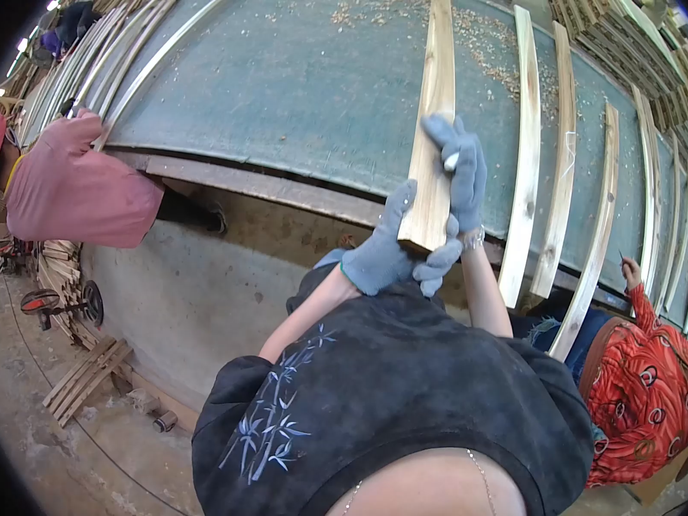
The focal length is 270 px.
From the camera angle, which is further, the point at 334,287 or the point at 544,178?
the point at 544,178

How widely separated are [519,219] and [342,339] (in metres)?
0.486

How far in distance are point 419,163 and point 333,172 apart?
30.3 cm

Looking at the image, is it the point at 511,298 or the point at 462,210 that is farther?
the point at 511,298

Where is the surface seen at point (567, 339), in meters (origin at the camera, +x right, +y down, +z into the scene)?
(0.530, 0.196, 0.439)

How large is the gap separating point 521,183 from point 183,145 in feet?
2.741

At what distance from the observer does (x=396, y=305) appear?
1.006 feet

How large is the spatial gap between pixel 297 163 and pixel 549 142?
0.647 m

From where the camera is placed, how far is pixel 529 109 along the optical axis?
450 millimetres

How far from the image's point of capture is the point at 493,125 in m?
0.502

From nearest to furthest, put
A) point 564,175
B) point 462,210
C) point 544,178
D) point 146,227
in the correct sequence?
point 462,210 → point 564,175 → point 544,178 → point 146,227

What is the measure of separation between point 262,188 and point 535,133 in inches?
25.94

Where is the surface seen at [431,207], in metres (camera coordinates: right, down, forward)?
(0.086, -0.050, 0.248)

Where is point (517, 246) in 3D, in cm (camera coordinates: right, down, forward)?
(36.6, -2.5, 47.4)

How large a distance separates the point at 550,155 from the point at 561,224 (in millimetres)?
190

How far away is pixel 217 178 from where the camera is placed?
57.2cm

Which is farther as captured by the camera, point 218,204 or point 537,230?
point 218,204

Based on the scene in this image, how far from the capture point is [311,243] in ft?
4.347

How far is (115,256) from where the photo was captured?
1.453 metres

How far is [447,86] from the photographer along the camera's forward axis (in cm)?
29.4

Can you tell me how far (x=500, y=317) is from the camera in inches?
12.29

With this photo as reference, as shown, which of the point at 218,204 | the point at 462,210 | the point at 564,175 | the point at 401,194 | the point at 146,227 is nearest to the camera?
the point at 401,194

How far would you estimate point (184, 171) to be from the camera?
1.900 ft
